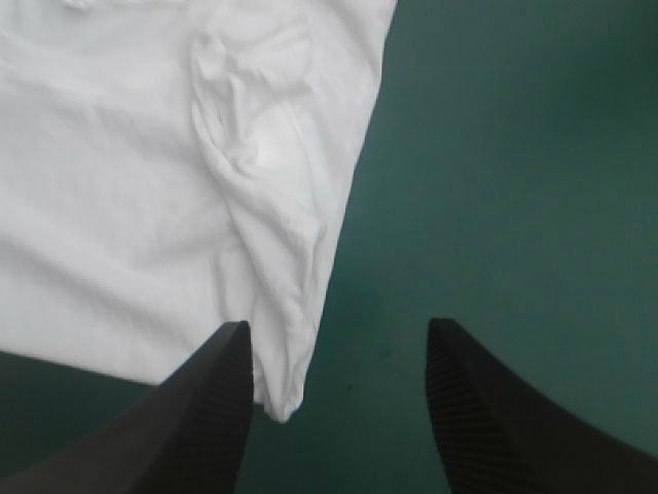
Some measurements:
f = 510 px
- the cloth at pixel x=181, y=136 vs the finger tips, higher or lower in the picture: higher
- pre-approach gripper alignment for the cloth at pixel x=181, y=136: left by 10.0 cm / up by 0.7 cm
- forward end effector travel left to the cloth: 23.7 cm
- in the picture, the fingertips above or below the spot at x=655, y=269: below
